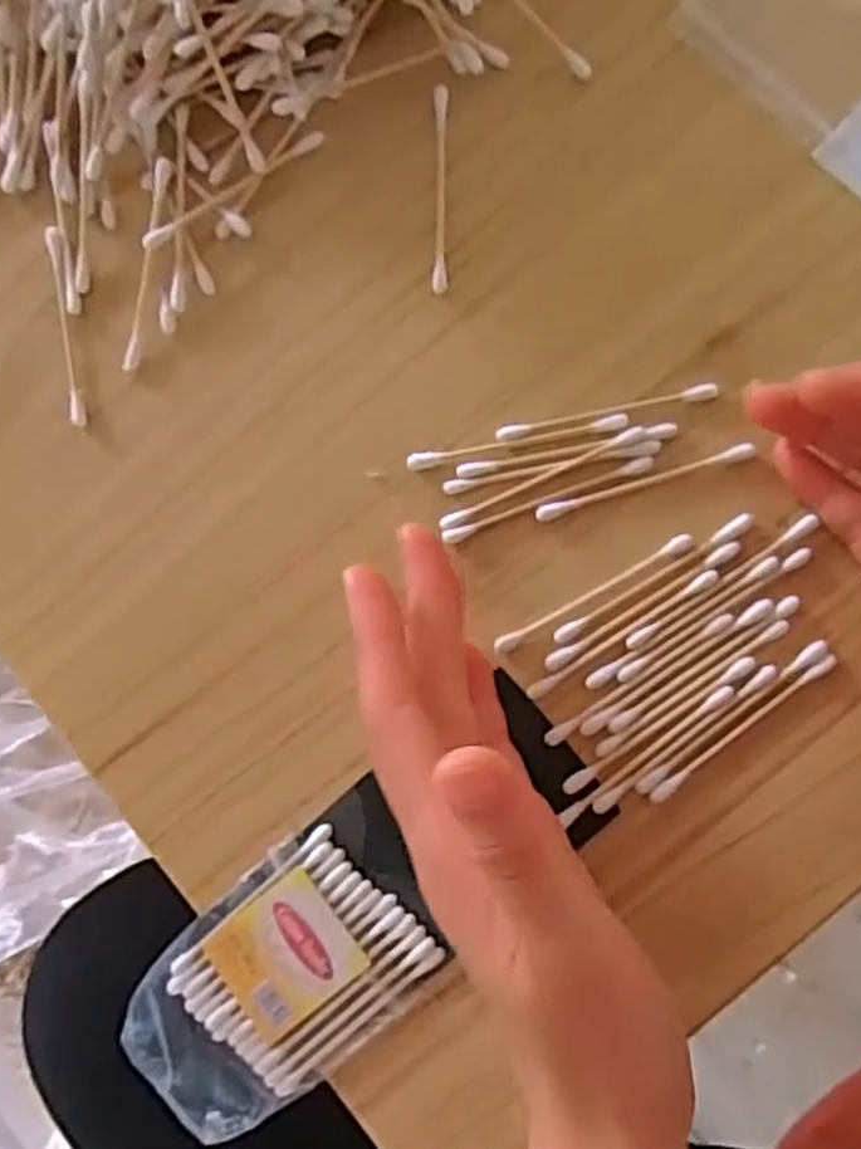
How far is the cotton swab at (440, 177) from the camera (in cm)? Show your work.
Opposite edges: (440, 84), (440, 295)
Actual span ~ 7.0 cm
Span in pixels = 295 - 84 = 211 px
Focal length ~ 940 px
Distance = focal length * actual span / span in pixels = 940 * 7.0 / 211 = 31.2 cm
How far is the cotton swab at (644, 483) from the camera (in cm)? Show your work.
Opposite edges: (534, 516), (756, 447)
Actual span ~ 7.5 cm
Span in pixels = sqrt((756 - 534)**2 + (516 - 447)**2) = 232 px
Distance = focal length * actual span / span in pixels = 940 * 7.5 / 232 = 30.4 cm
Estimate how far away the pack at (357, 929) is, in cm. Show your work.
Opposite edges: (160, 1096), (396, 894)
Actual span ~ 10.2 cm
Span in pixels = sqrt((396 - 160)**2 + (1096 - 894)**2) = 311 px
Distance = focal length * actual span / span in pixels = 940 * 10.2 / 311 = 30.8 cm
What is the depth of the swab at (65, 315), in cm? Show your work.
Opposite edges: (52, 225), (81, 427)
Actual span ~ 7.1 cm
Span in pixels = sqrt((81 - 52)**2 + (427 - 225)**2) = 204 px
Distance = focal length * actual span / span in pixels = 940 * 7.1 / 204 = 32.7 cm
